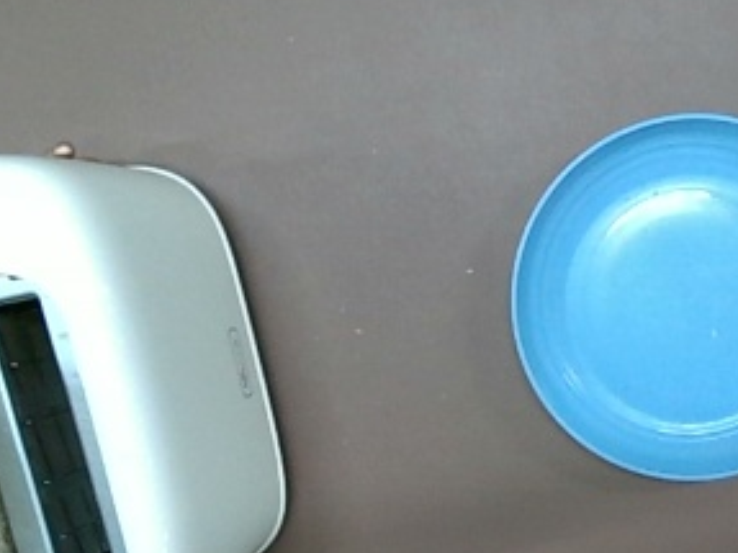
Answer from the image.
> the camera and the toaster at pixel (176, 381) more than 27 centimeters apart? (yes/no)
Yes.
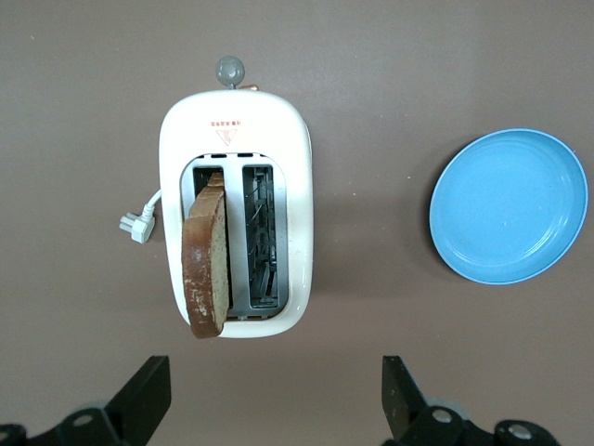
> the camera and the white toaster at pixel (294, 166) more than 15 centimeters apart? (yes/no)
Yes.
